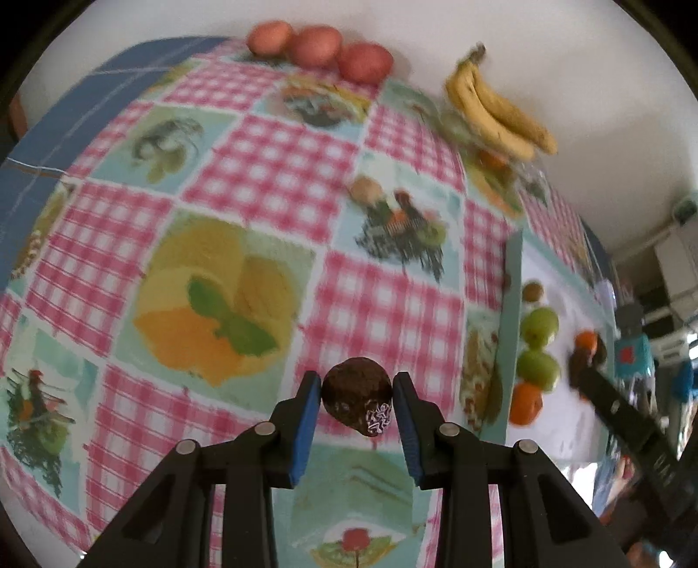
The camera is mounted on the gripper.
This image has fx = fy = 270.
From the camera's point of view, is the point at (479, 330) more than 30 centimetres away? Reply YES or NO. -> NO.
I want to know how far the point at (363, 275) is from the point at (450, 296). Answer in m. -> Somewhere around 0.08 metres.
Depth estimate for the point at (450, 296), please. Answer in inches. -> Around 9 inches.
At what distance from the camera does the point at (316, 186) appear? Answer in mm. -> 206 millimetres or so.
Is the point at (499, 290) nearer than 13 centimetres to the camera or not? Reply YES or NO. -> NO.
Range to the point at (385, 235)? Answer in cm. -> About 21 centimetres.
